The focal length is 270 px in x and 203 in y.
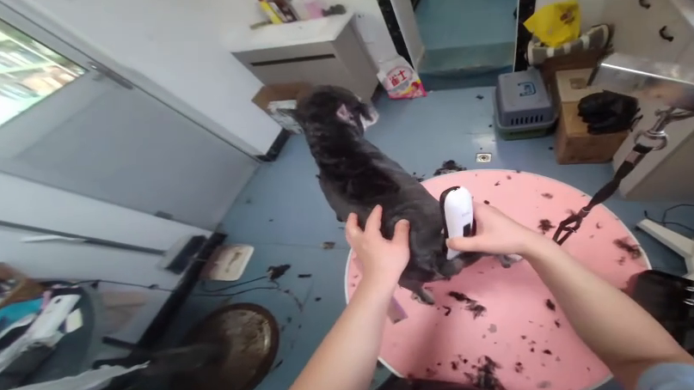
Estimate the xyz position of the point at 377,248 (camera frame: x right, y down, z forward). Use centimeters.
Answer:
(4.3, 9.7, 37.5)

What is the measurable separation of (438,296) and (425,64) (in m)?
2.41

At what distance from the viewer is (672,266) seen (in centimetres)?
86.9

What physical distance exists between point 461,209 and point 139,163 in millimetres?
2334

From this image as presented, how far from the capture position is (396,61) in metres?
2.14

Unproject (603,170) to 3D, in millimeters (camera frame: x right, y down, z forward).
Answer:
(1536, -211, 1267)

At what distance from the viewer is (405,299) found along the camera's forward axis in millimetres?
630

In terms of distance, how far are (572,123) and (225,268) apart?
2.54m

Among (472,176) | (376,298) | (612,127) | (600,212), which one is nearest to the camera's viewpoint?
(376,298)

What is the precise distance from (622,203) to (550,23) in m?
1.49

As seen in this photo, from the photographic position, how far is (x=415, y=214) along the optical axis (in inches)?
16.44

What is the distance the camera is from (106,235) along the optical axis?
7.185 ft

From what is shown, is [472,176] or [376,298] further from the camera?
[472,176]

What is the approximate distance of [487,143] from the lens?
5.503 feet

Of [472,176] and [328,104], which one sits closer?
[328,104]

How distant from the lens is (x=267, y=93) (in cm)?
242.3

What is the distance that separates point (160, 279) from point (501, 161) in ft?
7.91

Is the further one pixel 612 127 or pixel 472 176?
pixel 612 127

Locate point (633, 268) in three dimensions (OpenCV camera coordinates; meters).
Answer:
(0.607, 0.214, 0.420)

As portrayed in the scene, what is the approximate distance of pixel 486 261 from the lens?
0.58m

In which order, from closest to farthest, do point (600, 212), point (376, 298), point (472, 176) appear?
point (376, 298), point (600, 212), point (472, 176)

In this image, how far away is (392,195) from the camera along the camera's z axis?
44.7cm

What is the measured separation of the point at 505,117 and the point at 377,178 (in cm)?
145.1
